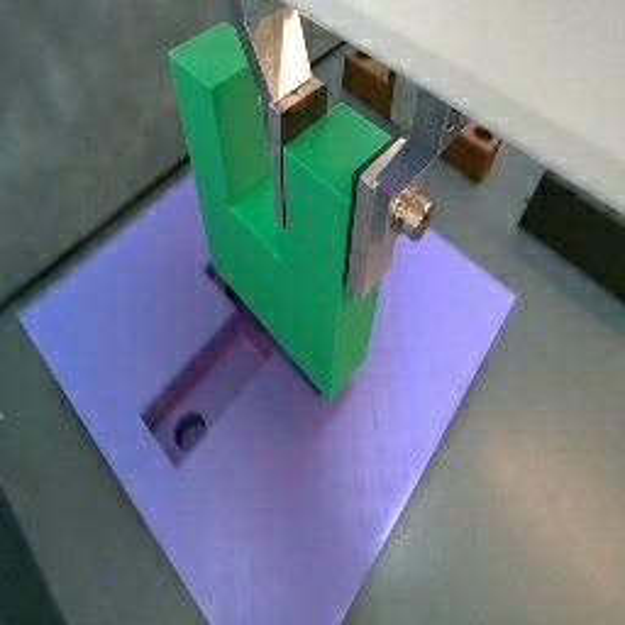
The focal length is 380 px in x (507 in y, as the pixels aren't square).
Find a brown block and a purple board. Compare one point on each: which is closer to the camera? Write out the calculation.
Brown block: pixel (474, 150), depth ≈ 36.8 cm
Purple board: pixel (289, 496), depth ≈ 19.8 cm
Depths: 19.8 < 36.8
Answer: purple board
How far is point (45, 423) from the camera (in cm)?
26.7
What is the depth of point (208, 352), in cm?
24.3
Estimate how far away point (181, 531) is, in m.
0.190
